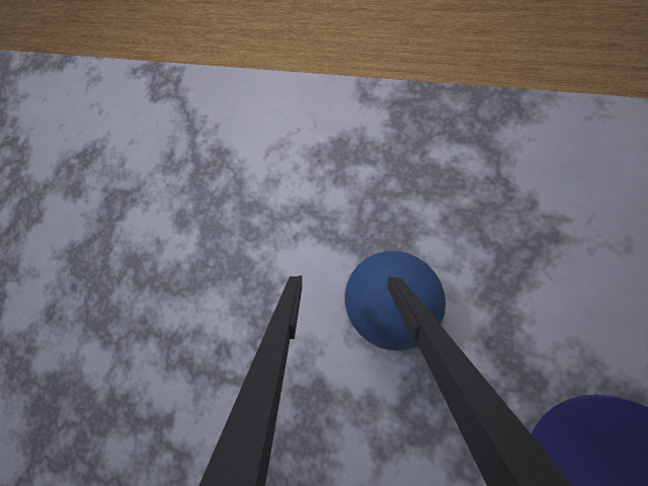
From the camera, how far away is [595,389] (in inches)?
6.28

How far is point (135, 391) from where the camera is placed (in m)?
0.205

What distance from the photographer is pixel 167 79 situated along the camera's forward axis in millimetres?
264

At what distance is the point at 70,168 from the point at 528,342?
1.369 ft

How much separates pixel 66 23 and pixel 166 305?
6.055 feet

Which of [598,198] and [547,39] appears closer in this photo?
[598,198]

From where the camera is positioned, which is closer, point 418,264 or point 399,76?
point 418,264

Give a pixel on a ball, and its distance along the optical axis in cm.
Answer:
(378,303), 13.5 cm

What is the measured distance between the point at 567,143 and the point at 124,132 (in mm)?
381

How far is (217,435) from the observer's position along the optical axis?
0.189 meters

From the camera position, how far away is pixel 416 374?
0.176m

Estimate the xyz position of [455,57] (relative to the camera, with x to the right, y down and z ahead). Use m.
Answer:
(0.441, -0.625, 0.885)

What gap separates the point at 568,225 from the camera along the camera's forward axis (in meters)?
0.180

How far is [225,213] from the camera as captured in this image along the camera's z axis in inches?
8.80

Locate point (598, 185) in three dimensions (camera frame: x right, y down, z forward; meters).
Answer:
(0.190, -0.039, 0.182)

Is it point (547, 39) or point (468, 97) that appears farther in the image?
point (547, 39)

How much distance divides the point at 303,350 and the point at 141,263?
0.159 metres

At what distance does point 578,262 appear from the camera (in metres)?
0.174
